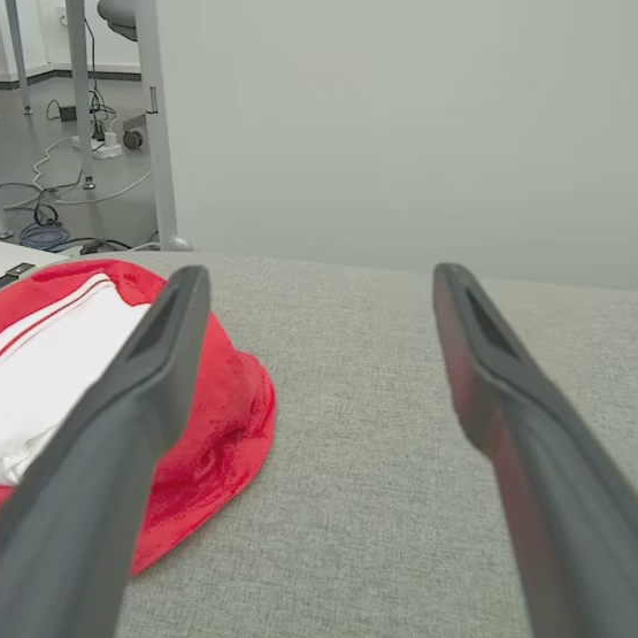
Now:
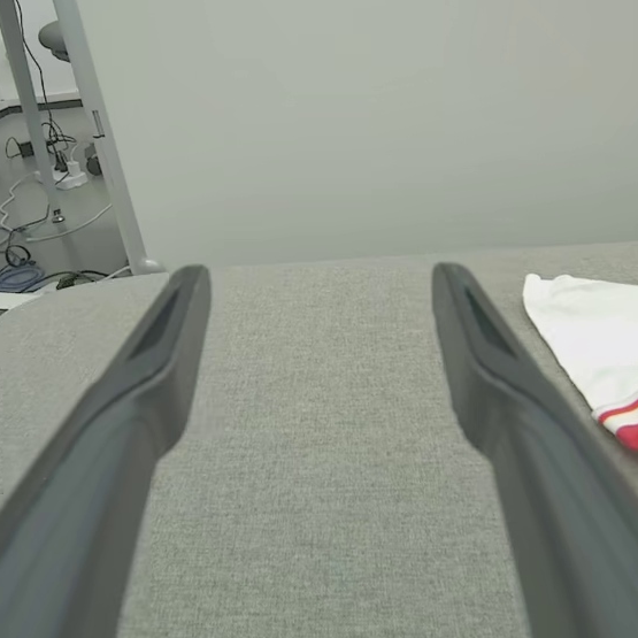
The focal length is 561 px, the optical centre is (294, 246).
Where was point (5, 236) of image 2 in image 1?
[35, 194]
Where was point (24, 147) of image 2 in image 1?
[66, 111]
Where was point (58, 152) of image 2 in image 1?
[97, 121]
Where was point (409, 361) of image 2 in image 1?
[435, 373]
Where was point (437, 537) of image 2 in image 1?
[446, 540]
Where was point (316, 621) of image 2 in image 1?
[324, 599]
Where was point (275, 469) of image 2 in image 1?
[296, 453]
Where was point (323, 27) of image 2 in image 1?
[388, 39]
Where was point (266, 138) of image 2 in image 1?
[314, 138]
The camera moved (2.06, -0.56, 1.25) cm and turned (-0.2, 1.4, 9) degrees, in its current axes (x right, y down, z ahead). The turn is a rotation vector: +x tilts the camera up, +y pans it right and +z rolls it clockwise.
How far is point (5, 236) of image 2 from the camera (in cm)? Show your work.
Match in image 1: (35, 194)
Lens distortion: small
Corrected for the turn = (35, 194) rotated by (0.2, -1.4, -9) degrees = (13, 234)
Parallax in x = 13 - 5 = 8 px, too small to triangulate
Depth ≈ 158.6 cm
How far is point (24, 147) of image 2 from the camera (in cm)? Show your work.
Match in image 1: (66, 111)
Lens distortion: small
Corrected for the turn = (66, 111) rotated by (0.2, -1.4, -9) degrees = (31, 146)
Parallax in x = 31 - 24 = 7 px, too small to triangulate
Depth ≈ 236.4 cm
